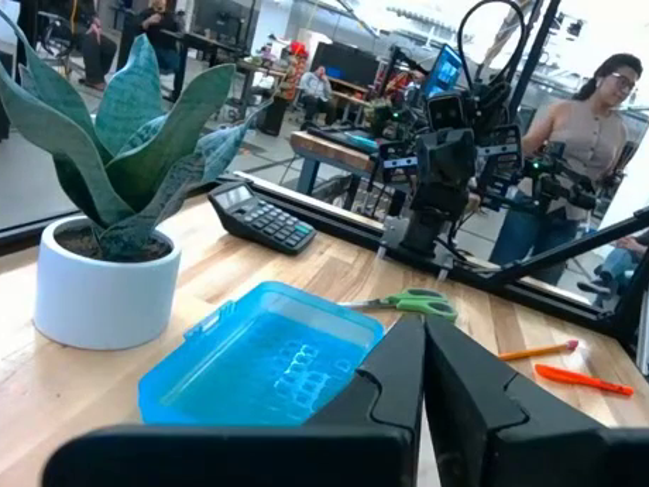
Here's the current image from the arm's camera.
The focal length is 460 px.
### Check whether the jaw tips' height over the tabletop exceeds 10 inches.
Nope.

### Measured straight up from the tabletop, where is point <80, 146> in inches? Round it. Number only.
6

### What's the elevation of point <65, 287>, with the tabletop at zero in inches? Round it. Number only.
2

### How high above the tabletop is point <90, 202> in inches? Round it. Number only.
4

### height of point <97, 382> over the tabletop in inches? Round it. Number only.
0

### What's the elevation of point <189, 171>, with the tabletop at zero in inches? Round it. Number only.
6

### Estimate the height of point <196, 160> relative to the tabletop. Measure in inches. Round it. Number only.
6

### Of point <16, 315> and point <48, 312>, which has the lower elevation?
point <16, 315>

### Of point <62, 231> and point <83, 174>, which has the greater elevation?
point <83, 174>

